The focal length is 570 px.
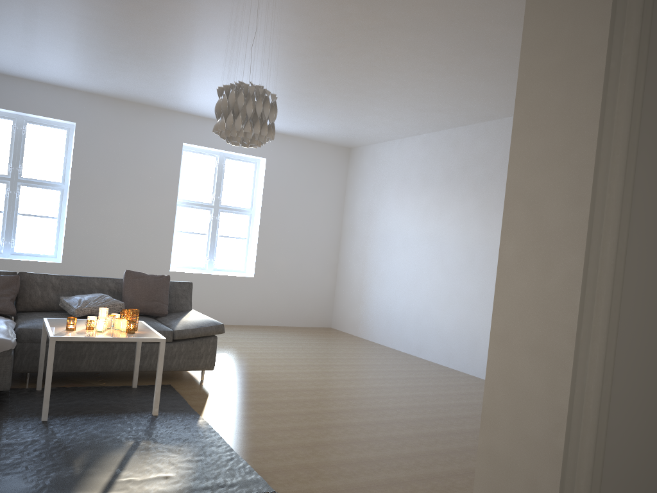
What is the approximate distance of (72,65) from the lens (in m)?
5.81

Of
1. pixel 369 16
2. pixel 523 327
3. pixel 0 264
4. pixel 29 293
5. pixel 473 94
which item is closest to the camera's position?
pixel 523 327

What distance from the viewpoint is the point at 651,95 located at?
2.50ft

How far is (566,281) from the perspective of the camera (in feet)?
2.42

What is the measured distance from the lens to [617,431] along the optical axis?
30.2 inches

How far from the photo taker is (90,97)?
6.96 meters

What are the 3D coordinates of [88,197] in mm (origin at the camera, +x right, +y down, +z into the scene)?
(-2955, -716, 7014)

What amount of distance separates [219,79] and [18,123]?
278 centimetres

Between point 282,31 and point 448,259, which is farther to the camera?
point 448,259

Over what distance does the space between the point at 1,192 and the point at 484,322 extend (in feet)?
19.0

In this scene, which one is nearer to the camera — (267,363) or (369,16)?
(369,16)

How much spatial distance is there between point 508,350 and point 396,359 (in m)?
5.99

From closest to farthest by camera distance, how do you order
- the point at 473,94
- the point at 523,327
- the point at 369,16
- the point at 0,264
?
the point at 523,327 → the point at 369,16 → the point at 473,94 → the point at 0,264

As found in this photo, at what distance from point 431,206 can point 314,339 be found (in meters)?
2.29

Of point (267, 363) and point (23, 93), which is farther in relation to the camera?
point (23, 93)

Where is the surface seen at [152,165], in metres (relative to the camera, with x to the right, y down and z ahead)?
(-2.28, -1.17, 7.36)

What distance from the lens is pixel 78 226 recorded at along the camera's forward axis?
22.9 ft

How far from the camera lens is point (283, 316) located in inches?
331

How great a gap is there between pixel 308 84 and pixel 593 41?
5.10 meters

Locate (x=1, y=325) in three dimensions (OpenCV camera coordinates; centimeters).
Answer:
(-221, 47, 384)

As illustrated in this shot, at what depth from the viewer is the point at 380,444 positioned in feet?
11.7

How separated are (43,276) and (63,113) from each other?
9.46ft

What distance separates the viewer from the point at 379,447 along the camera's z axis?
11.6 feet
